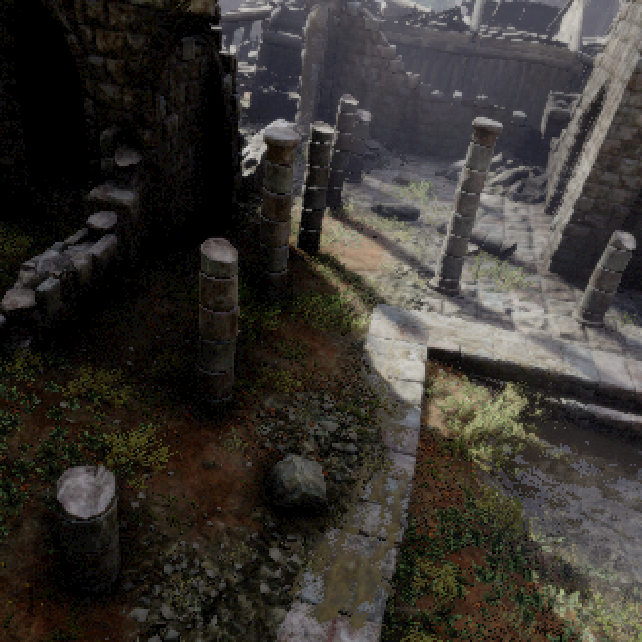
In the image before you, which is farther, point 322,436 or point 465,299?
point 465,299

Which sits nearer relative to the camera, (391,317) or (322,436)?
(322,436)

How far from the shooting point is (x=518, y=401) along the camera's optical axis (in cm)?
1204

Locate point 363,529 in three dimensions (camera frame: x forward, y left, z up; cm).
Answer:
(841, -59, -291)

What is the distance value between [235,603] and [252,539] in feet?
3.04

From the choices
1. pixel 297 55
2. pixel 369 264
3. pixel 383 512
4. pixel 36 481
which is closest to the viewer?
pixel 36 481

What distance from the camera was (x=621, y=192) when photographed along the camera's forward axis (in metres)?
16.0

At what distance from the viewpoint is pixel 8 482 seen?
718 centimetres

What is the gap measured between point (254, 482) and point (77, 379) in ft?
9.56

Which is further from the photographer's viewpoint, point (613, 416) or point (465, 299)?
point (465, 299)

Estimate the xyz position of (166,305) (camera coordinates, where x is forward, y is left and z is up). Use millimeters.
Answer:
(11159, 2765, 233)

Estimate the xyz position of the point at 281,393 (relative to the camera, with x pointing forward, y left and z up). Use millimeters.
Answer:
(10397, 662, -1251)

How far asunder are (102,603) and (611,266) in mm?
12468

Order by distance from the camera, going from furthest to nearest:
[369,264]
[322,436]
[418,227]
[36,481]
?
[418,227]
[369,264]
[322,436]
[36,481]

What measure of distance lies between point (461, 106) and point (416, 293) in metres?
13.1

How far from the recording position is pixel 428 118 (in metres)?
25.8

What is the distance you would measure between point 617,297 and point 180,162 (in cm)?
1152

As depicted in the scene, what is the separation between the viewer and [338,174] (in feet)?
59.8

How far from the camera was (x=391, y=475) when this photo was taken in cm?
951

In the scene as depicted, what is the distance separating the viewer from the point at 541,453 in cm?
1116

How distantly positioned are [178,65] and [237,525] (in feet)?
28.8

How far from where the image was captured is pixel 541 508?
32.1 feet

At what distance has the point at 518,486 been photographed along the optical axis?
33.7 ft
